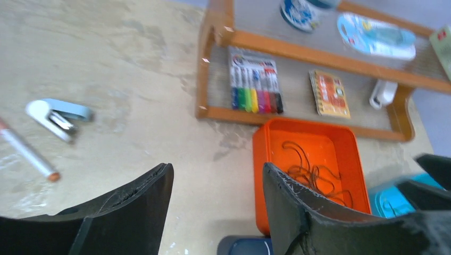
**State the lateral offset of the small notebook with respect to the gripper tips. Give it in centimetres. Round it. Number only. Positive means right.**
+22

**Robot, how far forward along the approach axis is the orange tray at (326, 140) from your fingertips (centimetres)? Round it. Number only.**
22

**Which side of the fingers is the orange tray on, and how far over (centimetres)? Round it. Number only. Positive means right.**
+21

